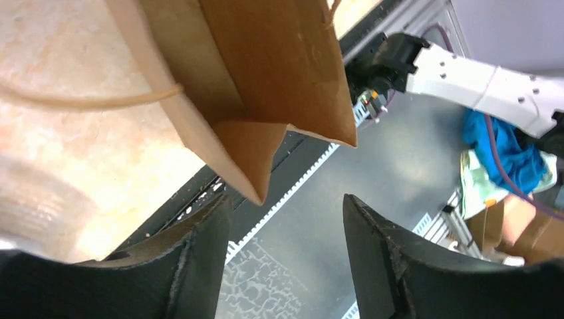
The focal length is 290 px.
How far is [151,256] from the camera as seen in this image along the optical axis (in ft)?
0.220

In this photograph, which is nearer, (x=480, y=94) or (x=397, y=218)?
(x=480, y=94)

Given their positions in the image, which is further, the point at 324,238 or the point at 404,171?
the point at 404,171

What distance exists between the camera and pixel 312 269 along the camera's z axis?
0.615 meters

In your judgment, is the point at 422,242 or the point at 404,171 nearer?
the point at 422,242

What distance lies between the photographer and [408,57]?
1.432ft

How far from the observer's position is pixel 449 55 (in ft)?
1.379

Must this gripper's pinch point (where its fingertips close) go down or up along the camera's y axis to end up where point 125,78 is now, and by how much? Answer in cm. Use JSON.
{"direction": "up", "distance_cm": 13.6}

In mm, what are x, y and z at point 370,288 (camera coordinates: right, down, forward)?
(28, 43, 94)

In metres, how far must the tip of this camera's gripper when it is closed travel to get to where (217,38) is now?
0.358

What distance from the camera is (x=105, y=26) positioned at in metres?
0.386

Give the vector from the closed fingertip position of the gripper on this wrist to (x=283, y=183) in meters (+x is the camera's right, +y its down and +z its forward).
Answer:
(-0.006, 0.025, 0.398)

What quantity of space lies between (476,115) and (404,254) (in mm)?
807

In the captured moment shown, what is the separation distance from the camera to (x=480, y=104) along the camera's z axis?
16.22 inches

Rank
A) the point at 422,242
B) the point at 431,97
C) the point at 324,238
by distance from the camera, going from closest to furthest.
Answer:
the point at 422,242, the point at 324,238, the point at 431,97

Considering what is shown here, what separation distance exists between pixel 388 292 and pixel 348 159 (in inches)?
21.35

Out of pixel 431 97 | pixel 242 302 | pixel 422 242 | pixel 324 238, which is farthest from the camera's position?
pixel 431 97

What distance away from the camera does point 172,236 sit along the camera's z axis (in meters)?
0.086

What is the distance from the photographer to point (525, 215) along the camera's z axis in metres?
2.349

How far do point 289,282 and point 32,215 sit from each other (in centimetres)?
44.6

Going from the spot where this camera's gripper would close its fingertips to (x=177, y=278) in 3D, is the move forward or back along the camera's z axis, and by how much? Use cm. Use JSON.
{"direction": "back", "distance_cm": 7.9}

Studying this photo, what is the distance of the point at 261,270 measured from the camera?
0.559 meters

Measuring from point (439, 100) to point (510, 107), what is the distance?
1.089 feet

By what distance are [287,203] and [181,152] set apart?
0.218 metres

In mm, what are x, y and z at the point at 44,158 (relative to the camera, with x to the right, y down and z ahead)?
(-326, -2, 382)

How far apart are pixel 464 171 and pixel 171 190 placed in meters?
0.745

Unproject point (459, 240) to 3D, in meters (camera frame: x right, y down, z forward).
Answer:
(0.493, 0.232, 0.814)
